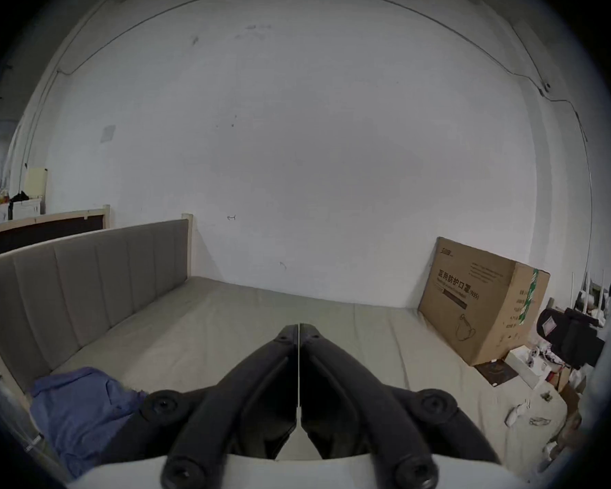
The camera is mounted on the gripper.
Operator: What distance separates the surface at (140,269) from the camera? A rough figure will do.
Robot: Its depth is about 62 cm.
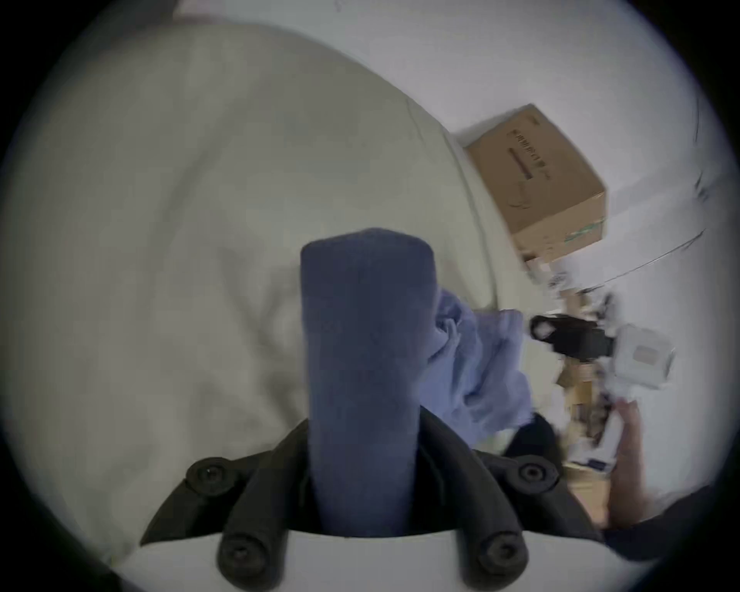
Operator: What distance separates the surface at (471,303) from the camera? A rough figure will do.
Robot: Its depth is about 31 cm.
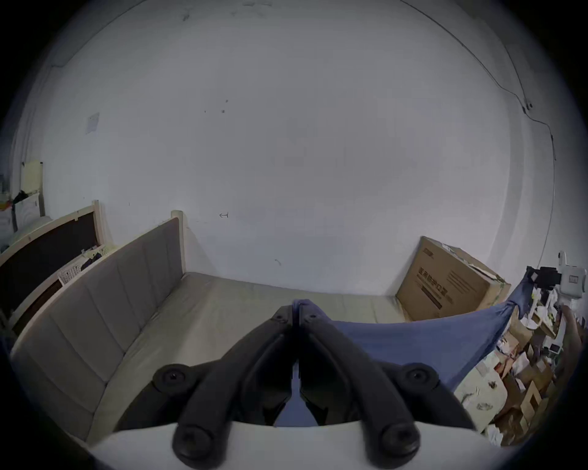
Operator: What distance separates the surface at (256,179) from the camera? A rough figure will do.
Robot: Its depth is about 82 cm.
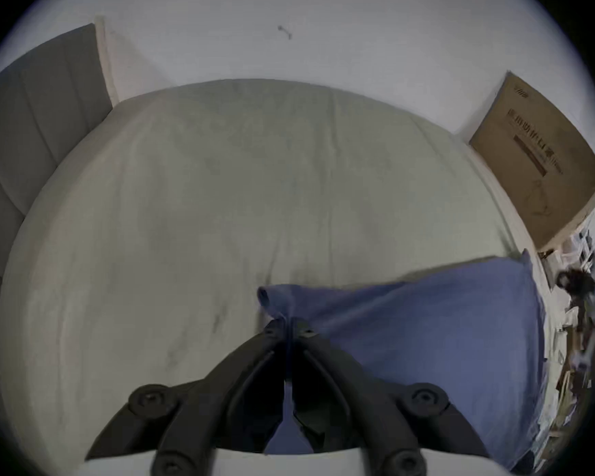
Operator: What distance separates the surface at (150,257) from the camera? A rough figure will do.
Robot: Its depth is about 14 cm.
